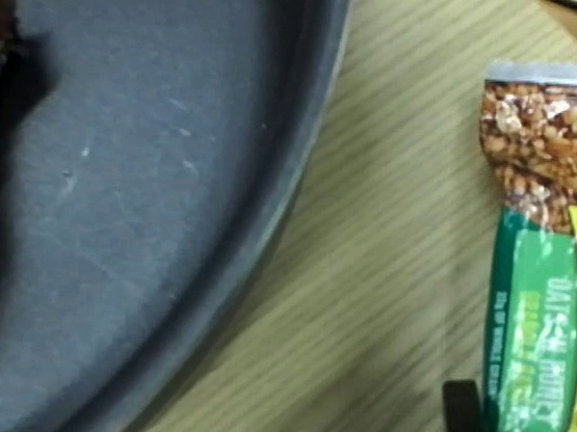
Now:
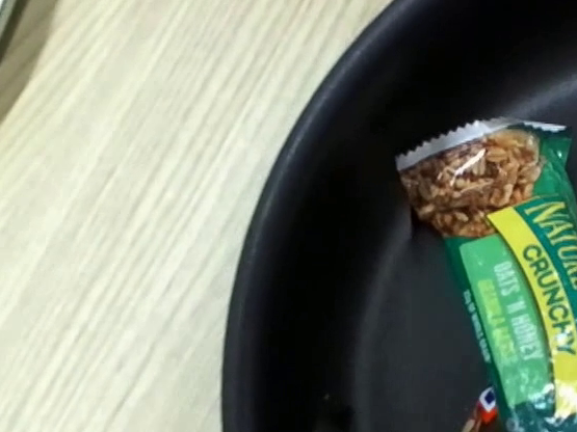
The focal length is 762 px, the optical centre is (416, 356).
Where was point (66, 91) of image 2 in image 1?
out of view
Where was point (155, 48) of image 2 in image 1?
out of view
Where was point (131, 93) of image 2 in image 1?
out of view
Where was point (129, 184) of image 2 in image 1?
out of view
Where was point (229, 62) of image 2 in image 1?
out of view
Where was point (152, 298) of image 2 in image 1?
out of view
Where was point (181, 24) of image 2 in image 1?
out of view
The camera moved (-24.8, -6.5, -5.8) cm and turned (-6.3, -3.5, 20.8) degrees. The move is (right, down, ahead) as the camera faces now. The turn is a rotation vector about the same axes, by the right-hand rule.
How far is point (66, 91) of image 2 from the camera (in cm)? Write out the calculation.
Same point in image 1: out of view, so can't triangulate
Depth by eye ≈ 26.0 cm
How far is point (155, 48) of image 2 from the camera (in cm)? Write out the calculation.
Same point in image 1: out of view, so can't triangulate
Depth by eye ≈ 26.2 cm
